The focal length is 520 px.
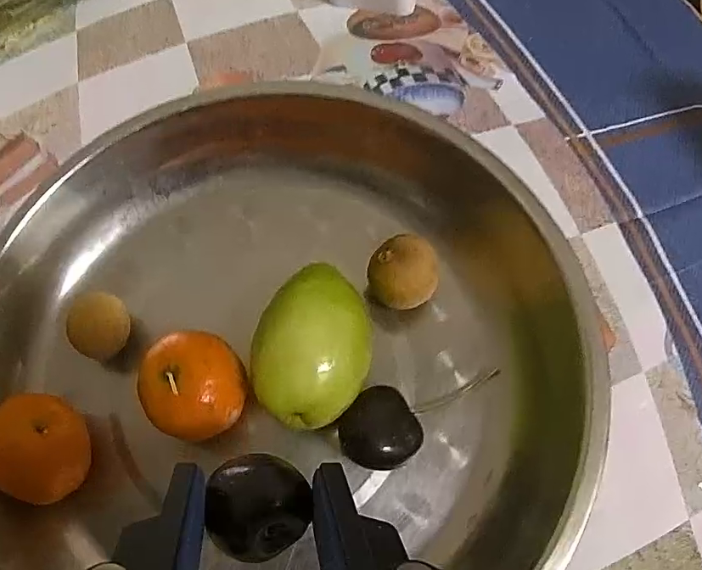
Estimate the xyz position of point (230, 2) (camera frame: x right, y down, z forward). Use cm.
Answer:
(-6.5, -17.5, 27.9)

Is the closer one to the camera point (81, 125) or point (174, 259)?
point (174, 259)

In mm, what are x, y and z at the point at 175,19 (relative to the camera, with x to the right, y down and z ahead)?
(-98, -164, 274)

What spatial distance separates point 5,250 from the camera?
0.174m

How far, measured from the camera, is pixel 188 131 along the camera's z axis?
202 millimetres

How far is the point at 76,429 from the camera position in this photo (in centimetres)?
15.4

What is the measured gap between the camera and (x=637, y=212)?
212 mm

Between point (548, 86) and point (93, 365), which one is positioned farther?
point (548, 86)

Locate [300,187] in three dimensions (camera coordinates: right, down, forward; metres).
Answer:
(-0.020, -0.041, 0.215)

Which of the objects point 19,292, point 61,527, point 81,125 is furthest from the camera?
point 81,125

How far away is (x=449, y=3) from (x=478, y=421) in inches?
9.26

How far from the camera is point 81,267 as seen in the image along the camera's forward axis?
19.8 cm

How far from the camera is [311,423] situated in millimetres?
155

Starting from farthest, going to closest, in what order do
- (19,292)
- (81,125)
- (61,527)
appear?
(81,125)
(19,292)
(61,527)

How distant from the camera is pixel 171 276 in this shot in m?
0.200

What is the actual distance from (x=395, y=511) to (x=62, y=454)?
11.5cm

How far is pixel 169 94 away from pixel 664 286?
25.1cm

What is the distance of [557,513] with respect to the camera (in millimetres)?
136

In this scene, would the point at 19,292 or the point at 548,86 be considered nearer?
the point at 19,292

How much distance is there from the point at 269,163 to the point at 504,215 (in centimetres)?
9.8

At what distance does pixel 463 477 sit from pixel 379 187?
0.115 m

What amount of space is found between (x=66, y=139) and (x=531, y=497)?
266 mm

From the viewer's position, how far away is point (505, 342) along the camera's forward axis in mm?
183
